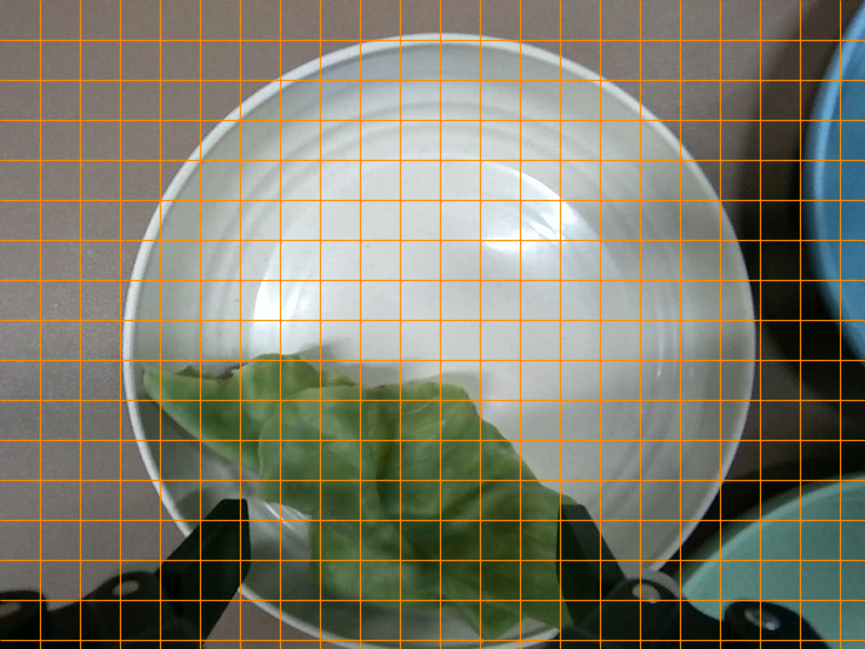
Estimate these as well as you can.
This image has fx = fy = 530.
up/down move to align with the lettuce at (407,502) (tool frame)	Up 1.0 cm
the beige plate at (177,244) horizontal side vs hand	Left
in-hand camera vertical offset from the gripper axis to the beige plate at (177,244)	Up 8.9 cm
